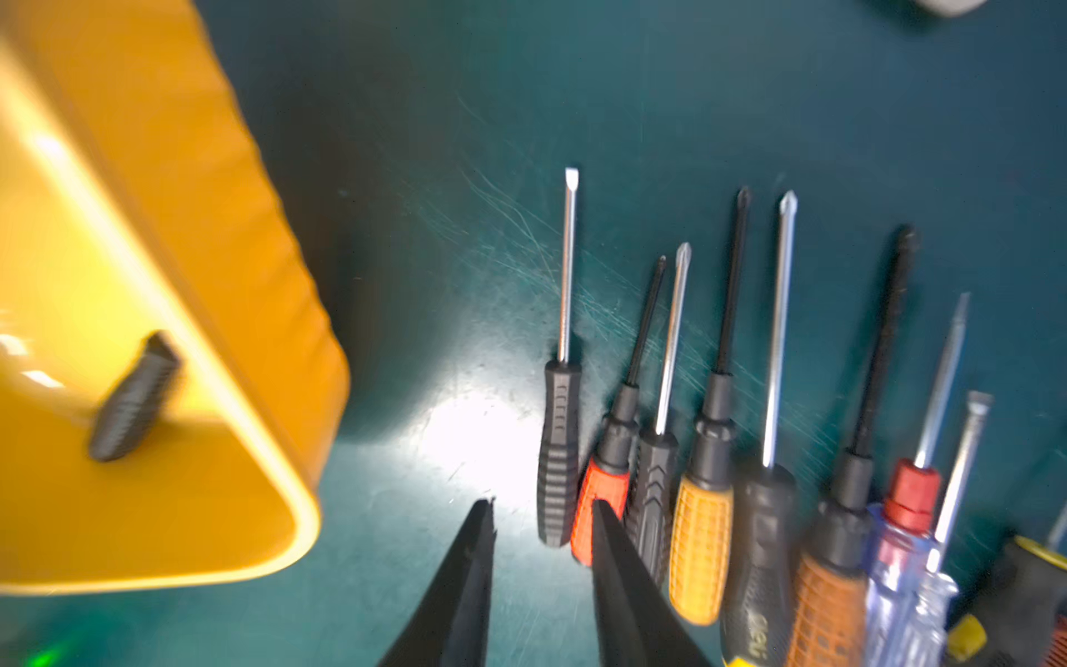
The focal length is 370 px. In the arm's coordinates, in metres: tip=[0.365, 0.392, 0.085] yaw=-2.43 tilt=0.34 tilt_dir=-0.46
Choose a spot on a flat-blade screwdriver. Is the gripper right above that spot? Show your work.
Flat-blade screwdriver: at (557, 466)
Spot straight below the gripper: (552, 434)
Error right in the picture ~ 0.002 m
Error up in the picture ~ -0.013 m
Picture right, in the arm's axes = (cos(yaw), sin(yaw)) = (cos(-2.43), sin(-2.43)) = (-0.757, -0.653)
Picture up, in the arm's axes = (-sin(yaw), cos(yaw)) = (0.653, -0.757)
Move = error right * picture right + error up * picture up = 0.002 * (-0.757, -0.653) + (-0.013) * (0.653, -0.757) = (-0.010, 0.009) m
Goal = tip + move = (0.365, 0.392) + (-0.010, 0.009) = (0.355, 0.401) m
Length of the move = sqrt((-0.010)**2 + 0.009**2) = 0.013 m
Lined up (within 0.02 m)? 0.013 < 0.02, so yes
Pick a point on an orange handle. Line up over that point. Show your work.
Orange handle: at (831, 617)
Spot straight below the gripper: (552, 434)
Error right in the picture ~ 0.106 m
Error up in the picture ~ -0.056 m
Picture right, in the arm's axes = (cos(yaw), sin(yaw)) = (cos(-2.43), sin(-2.43)) = (-0.757, -0.653)
Picture up, in the arm's axes = (-sin(yaw), cos(yaw)) = (0.653, -0.757)
Move = error right * picture right + error up * picture up = 0.106 * (-0.757, -0.653) + (-0.056) * (0.653, -0.757) = (-0.117, -0.027) m
Goal = tip + move = (0.365, 0.392) + (-0.117, -0.027) = (0.248, 0.365) m
Length of the move = sqrt((-0.117)**2 + (-0.027)**2) = 0.120 m
Lined up to begin with (within 0.02 m)? 0.120 >= 0.02, so no
